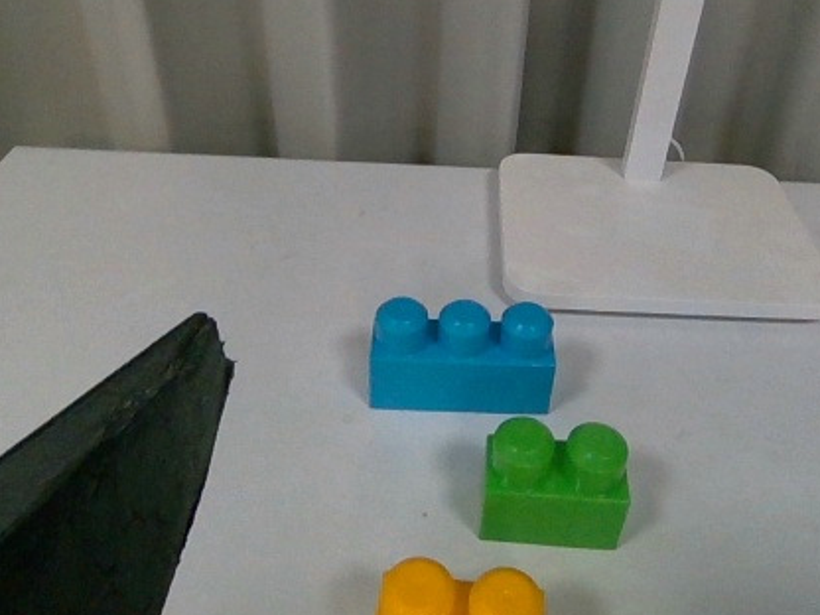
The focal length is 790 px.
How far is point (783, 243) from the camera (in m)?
0.555
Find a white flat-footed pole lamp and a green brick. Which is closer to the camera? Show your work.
White flat-footed pole lamp: pixel (633, 235), depth ≈ 55.2 cm
Green brick: pixel (554, 491), depth ≈ 34.3 cm
Depths: 34.3 < 55.2
Closer: green brick
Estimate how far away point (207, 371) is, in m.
0.093
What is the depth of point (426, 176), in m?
0.636
